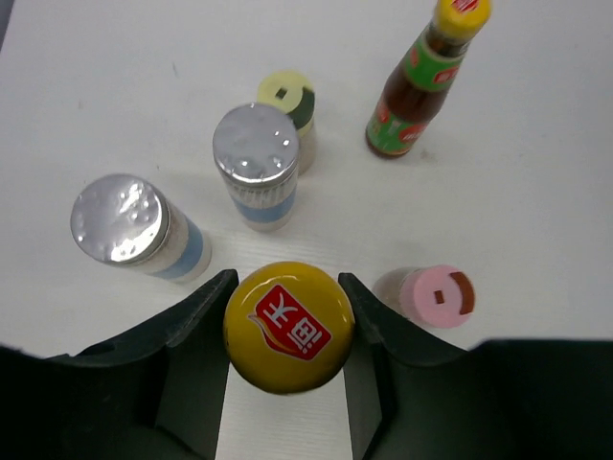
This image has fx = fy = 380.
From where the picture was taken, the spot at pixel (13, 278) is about 36 centimeters away.
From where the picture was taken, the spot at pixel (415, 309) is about 27 centimeters away.
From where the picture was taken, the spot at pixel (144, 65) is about 41 centimeters away.
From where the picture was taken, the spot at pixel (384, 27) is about 44 centimeters away.
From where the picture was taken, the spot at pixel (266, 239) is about 38 centimeters away.
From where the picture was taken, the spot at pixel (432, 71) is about 27 centimeters away.
